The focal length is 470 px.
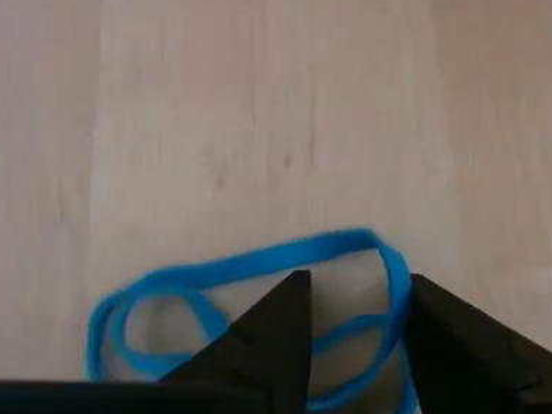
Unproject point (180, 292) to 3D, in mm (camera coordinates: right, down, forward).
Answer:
(-23, 21, 115)

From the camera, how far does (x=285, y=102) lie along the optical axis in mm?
128

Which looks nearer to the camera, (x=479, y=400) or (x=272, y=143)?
(x=479, y=400)

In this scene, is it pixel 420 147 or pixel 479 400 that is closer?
pixel 479 400

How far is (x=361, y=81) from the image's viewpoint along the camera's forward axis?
0.13 metres

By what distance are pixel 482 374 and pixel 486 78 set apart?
0.09 m

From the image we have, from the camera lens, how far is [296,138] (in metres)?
0.12

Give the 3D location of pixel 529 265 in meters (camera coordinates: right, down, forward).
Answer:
(0.064, 0.015, 0.112)

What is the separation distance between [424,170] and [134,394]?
0.331ft

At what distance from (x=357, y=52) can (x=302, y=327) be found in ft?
0.27

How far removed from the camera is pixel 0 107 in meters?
0.13

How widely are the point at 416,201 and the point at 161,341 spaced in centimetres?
7.2

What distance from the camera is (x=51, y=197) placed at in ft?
0.41

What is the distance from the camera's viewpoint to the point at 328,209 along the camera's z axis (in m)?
0.12

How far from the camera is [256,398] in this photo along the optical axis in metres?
0.05

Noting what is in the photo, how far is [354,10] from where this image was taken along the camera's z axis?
13.4 centimetres

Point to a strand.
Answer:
[348, 335]

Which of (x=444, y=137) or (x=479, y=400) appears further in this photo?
(x=444, y=137)
